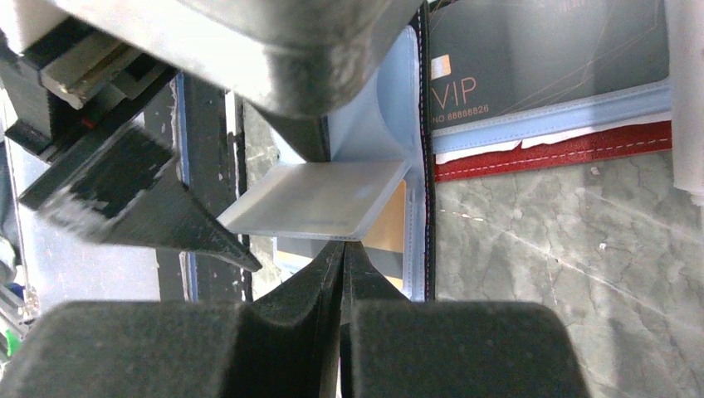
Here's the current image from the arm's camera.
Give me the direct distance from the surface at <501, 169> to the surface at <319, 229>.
about 7.9 cm
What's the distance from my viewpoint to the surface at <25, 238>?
about 55.7 cm
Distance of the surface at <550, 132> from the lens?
about 13.4 cm
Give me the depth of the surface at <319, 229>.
about 14.1 cm
